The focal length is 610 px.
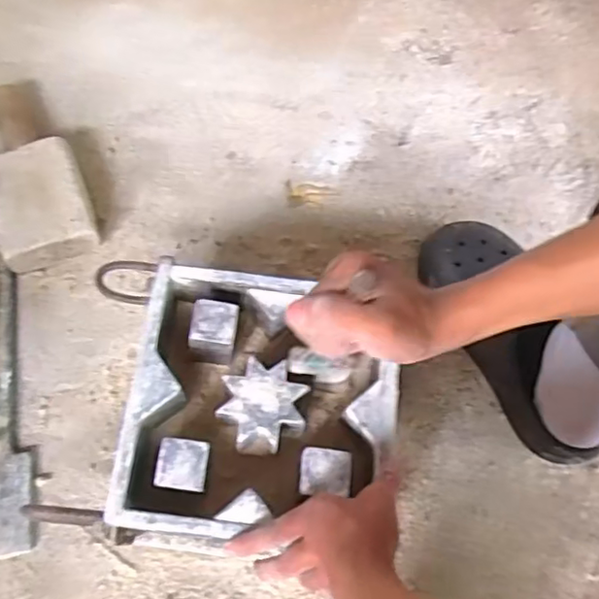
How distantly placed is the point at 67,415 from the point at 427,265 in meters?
0.418

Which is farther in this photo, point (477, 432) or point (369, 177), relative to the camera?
point (369, 177)

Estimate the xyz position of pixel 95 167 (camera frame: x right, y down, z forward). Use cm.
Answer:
(-25.4, -16.5, 75.1)

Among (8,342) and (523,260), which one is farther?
(8,342)

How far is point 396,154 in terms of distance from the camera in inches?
30.16

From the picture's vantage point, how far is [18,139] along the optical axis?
0.713 metres

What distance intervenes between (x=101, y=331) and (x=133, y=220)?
14.1 centimetres

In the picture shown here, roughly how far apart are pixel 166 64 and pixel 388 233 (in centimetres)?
37.1

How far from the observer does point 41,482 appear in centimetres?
61.7

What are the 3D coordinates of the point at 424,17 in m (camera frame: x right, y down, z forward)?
(0.175, -0.395, 0.846)

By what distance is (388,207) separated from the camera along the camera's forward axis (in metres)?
0.738

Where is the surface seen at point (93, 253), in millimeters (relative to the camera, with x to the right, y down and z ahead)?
(-241, -54, 709)

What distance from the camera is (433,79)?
2.633 ft

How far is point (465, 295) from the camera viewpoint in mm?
393

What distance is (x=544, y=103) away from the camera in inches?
31.66

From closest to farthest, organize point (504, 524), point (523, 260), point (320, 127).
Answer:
1. point (523, 260)
2. point (504, 524)
3. point (320, 127)

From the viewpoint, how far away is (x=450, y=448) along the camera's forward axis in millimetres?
653

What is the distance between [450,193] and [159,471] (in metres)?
0.470

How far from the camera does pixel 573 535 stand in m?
0.615

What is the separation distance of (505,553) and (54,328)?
1.708ft

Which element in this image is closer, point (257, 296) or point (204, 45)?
point (257, 296)

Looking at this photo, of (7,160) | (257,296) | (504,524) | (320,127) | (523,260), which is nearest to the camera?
(523,260)

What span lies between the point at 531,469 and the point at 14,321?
1.888 feet
